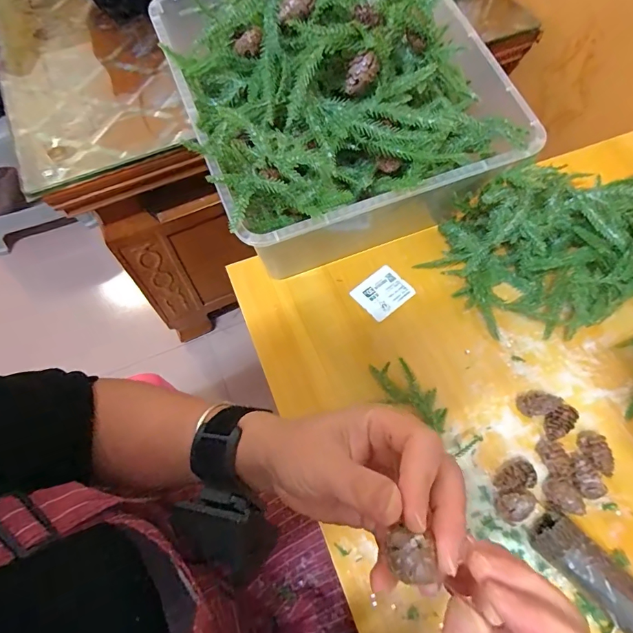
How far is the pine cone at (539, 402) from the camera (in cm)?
38.6
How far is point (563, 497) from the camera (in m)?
0.340
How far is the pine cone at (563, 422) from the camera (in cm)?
38.0
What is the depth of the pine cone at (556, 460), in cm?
36.4
